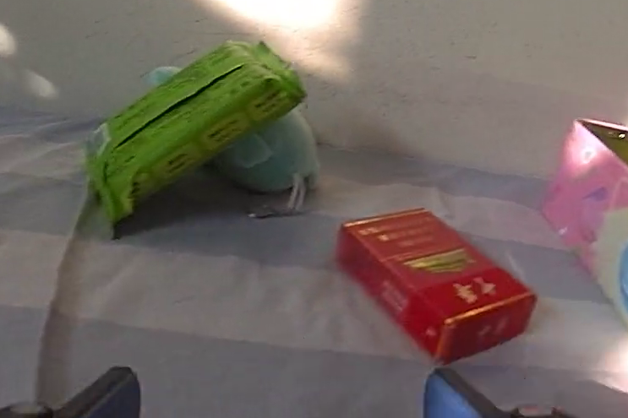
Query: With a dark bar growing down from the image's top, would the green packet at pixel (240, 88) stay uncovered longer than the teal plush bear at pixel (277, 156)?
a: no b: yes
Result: a
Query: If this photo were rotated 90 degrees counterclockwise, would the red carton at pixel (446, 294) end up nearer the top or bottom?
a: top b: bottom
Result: a
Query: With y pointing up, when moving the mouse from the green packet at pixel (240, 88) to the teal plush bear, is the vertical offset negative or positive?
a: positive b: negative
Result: b
